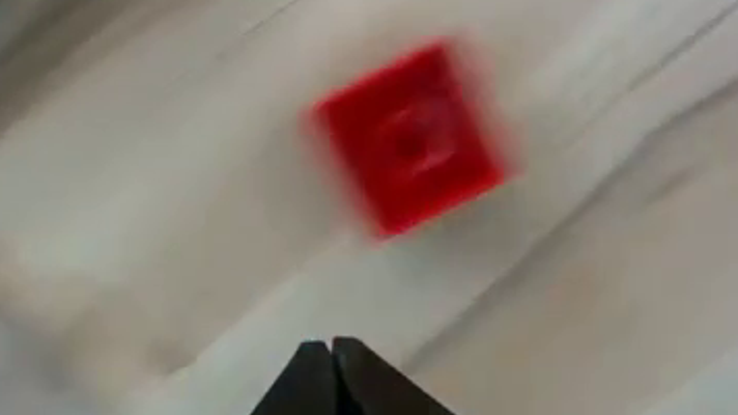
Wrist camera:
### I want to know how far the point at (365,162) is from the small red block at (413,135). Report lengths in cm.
1.2 cm

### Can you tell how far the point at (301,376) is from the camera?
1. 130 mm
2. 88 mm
2.

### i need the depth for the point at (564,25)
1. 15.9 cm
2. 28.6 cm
1.

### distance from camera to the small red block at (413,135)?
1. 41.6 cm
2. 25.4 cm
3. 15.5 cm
3.

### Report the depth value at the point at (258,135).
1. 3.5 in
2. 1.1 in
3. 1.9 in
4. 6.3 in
4.

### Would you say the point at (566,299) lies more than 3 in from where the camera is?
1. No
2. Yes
2.

